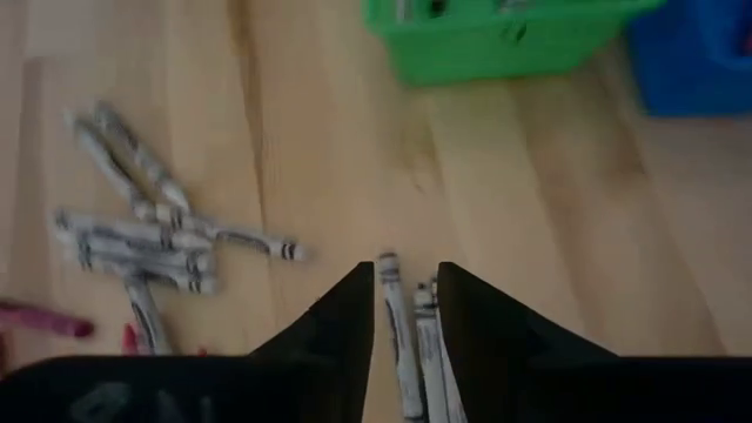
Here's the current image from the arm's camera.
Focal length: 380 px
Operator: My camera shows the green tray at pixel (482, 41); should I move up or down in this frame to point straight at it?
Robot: Up.
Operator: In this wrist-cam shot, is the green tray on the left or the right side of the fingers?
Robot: Right.
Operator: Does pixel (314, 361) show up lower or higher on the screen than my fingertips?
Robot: Lower.
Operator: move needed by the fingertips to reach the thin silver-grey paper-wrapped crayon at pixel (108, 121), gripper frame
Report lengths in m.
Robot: Left: 0.160 meters / up: 0.033 meters / forward: 0.116 meters.
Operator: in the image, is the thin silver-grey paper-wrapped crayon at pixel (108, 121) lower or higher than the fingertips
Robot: Higher.
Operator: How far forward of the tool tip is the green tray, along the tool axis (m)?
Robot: ~0.076 meters.
